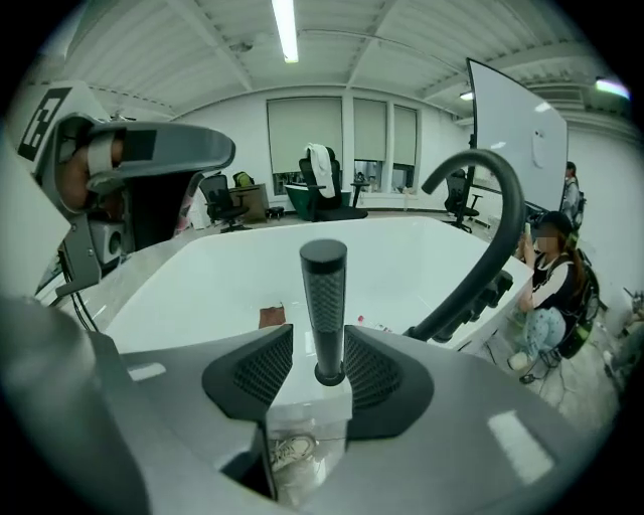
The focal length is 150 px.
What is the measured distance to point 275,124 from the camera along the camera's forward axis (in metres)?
2.48

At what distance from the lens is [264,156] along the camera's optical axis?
9.033ft

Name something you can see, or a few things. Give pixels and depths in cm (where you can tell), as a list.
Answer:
- curved black faucet [511,217]
- white bathtub [200,271]: 69.8 cm

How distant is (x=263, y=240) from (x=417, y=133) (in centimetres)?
409.5

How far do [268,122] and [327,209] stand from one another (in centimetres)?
255.9

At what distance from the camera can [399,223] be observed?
0.85 m

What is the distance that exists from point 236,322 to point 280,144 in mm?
3295

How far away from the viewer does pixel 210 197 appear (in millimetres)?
2001

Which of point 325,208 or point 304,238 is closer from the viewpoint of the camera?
point 304,238

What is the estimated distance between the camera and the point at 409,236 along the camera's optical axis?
2.861 ft

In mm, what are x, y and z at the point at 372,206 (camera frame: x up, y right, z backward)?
(1036, 1241, -3324)

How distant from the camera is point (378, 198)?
323.7 centimetres

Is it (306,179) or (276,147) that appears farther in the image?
(276,147)

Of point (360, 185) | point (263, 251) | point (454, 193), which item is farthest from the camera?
point (454, 193)

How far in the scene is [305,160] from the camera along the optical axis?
147.4 cm

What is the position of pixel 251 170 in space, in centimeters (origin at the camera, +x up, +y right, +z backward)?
(173.1, -145.7, -285.6)

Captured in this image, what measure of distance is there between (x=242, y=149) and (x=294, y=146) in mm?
1116

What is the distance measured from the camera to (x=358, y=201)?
3275mm
